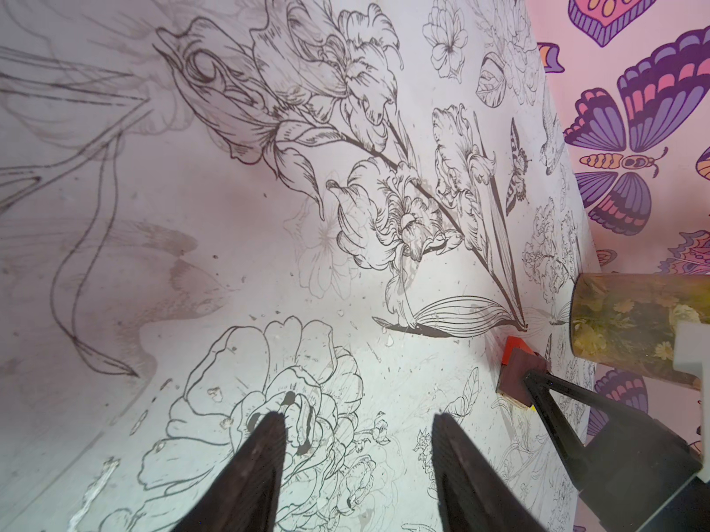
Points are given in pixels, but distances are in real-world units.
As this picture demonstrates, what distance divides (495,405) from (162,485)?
30.4 centimetres

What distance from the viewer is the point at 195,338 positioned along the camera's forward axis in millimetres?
122

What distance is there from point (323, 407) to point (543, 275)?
368mm

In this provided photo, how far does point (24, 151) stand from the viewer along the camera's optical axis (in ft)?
0.29

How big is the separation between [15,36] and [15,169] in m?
0.04

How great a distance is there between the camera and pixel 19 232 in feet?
0.29

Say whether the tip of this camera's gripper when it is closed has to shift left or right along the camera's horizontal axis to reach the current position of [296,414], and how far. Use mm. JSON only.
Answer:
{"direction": "left", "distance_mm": 32}

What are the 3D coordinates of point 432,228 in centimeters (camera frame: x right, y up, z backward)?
(5.9, 2.7, -22.6)

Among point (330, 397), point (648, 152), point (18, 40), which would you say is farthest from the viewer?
point (648, 152)

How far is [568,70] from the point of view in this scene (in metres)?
0.39

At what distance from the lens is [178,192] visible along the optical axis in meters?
0.12

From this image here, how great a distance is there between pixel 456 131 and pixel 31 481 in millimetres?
287

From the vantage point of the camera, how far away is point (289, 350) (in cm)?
15.0

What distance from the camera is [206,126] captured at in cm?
12.1

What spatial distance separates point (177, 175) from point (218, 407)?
0.09m

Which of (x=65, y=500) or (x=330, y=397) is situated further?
(x=330, y=397)

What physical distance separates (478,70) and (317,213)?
218 mm

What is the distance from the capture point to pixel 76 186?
9.7 centimetres

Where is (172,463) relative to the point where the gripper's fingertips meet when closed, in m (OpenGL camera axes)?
(-0.073, -0.023, -0.023)

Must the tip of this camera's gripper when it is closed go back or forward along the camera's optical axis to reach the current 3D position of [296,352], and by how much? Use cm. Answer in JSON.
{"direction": "forward", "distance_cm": 5.7}

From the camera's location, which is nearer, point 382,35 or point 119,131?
point 119,131

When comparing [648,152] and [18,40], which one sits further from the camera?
[648,152]

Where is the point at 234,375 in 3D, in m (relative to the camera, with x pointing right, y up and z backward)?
(-0.053, -0.045, -0.133)

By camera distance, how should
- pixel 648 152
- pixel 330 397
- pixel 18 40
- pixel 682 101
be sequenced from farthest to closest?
pixel 648 152 > pixel 682 101 > pixel 330 397 > pixel 18 40

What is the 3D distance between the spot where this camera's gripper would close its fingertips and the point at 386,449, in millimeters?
127

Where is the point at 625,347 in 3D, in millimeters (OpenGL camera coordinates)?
(416, -118, -452)

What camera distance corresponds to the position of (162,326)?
0.11m
